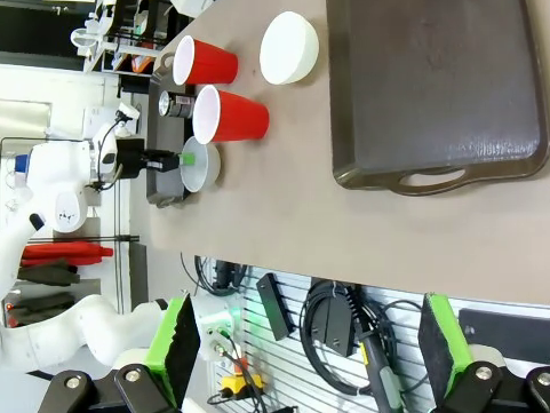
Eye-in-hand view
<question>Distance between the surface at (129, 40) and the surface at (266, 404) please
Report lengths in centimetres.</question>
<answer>Straight line: 274.9cm.</answer>
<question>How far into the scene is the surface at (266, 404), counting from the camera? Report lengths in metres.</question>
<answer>0.976m from the camera.</answer>
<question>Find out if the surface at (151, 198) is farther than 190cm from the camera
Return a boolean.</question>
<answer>false</answer>
